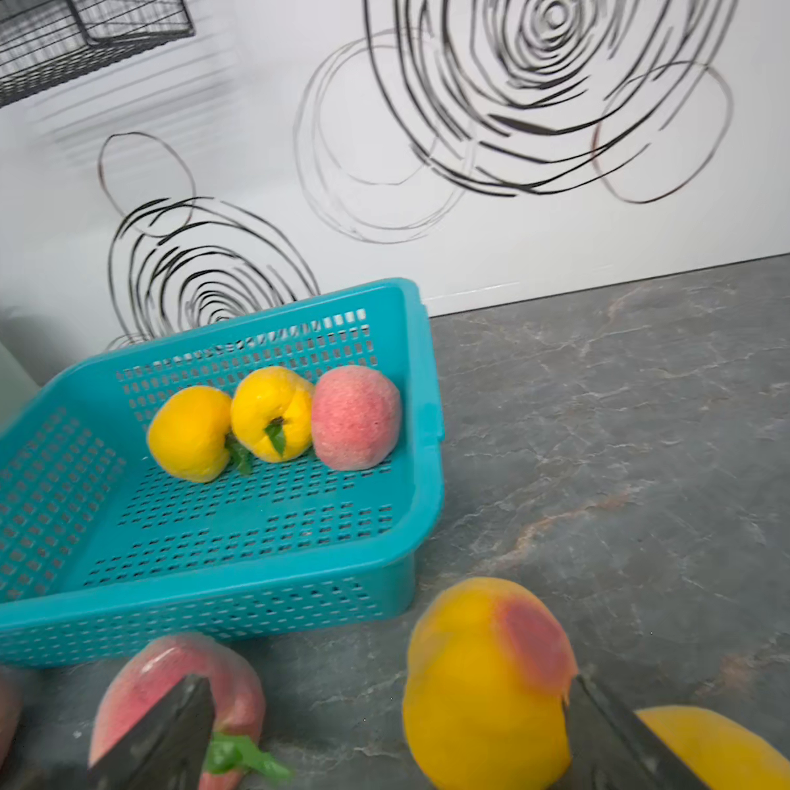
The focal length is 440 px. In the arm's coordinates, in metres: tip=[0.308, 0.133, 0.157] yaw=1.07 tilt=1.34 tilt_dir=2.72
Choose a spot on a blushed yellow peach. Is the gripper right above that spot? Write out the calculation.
Blushed yellow peach: at (482, 684)
Spot straight below the gripper: (475, 767)
Error right in the picture ≈ 0.008 m
Error up in the picture ≈ 0.020 m
Picture right, in the arm's axes = (cos(yaw), sin(yaw)) = (cos(1.07), sin(1.07)) = (0.480, 0.877)
Picture up, in the arm's axes = (-sin(yaw), cos(yaw)) = (-0.877, 0.480)
Move = error right × picture right + error up × picture up = 0.008 × (0.480, 0.877) + 0.020 × (-0.877, 0.480) = (-0.014, 0.017) m
Goal = tip + move = (0.308, 0.133) + (-0.014, 0.017) = (0.294, 0.150) m
Length of the move = √((-0.014)² + 0.017²) = 0.022 m
Lined up (within 0.02 m)? 0.022 ≥ 0.02, so no
